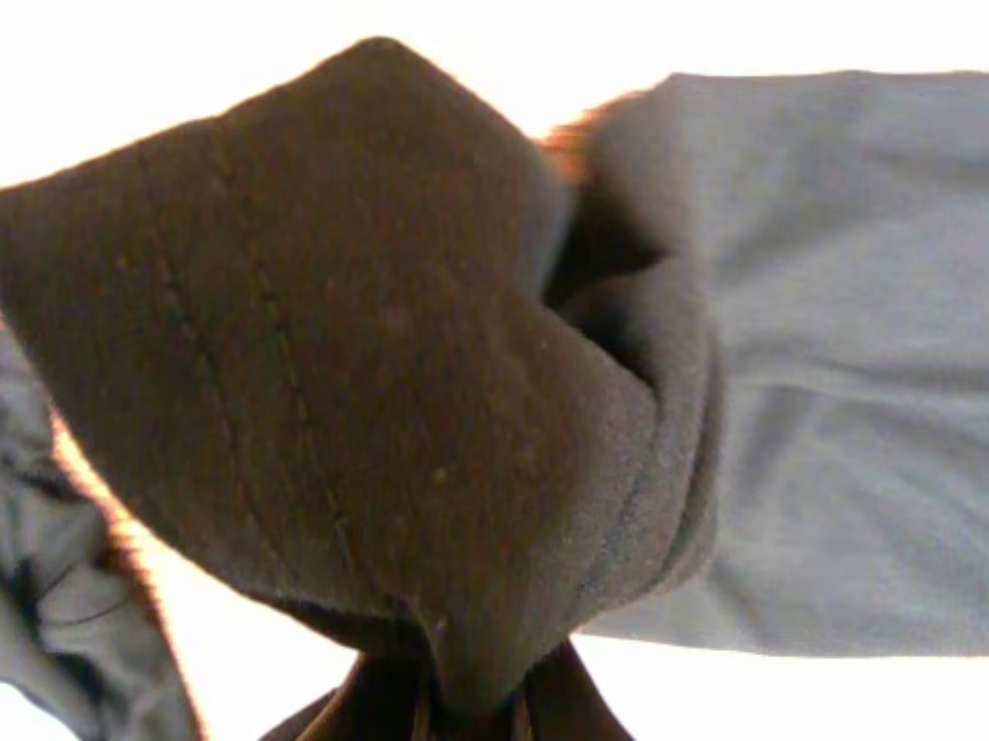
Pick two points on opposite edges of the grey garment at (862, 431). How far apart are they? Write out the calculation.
Real span ≈ 20.3 cm
Edge pixels: (862, 75), (862, 653)
Span in the image = 653 - 75 = 578 px
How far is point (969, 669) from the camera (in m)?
0.252
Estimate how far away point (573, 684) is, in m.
0.063
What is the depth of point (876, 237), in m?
0.208
